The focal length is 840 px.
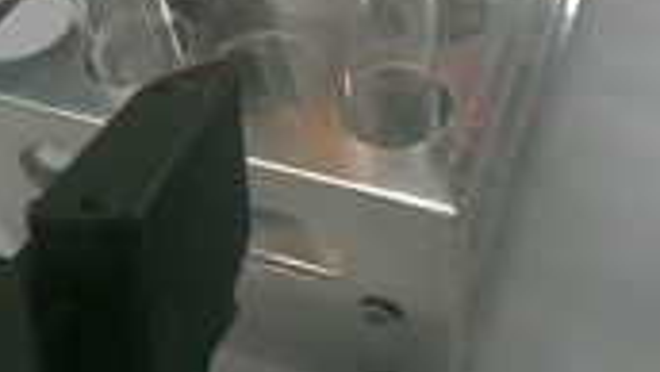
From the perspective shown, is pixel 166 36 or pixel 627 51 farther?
pixel 627 51

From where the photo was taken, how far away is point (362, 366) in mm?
175

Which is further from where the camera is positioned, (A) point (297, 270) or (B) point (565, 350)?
(B) point (565, 350)

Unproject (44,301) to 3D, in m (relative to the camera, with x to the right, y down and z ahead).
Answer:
(-0.024, 0.010, 0.074)

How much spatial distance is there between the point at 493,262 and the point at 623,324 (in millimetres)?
33

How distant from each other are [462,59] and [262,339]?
0.258 feet

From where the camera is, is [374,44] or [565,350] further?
[565,350]

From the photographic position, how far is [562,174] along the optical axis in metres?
0.21

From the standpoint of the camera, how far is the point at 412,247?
0.13 m

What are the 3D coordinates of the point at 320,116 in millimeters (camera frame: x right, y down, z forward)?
(-1, -11, 133)

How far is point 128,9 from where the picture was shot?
14.9 cm

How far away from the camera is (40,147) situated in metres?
0.15

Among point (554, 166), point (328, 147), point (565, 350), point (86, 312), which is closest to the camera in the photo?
point (86, 312)

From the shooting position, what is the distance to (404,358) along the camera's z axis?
164 millimetres

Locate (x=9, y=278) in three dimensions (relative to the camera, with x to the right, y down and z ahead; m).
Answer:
(-0.026, 0.007, 0.073)

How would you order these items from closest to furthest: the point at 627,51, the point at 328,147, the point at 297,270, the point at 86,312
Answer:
the point at 86,312 → the point at 328,147 → the point at 297,270 → the point at 627,51

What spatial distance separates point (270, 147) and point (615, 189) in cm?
11.2

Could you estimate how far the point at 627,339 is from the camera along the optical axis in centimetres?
18.2

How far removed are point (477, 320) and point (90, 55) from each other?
0.328 feet

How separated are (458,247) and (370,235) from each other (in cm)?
1.4

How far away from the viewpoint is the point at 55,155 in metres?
0.15

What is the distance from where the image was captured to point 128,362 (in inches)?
2.93
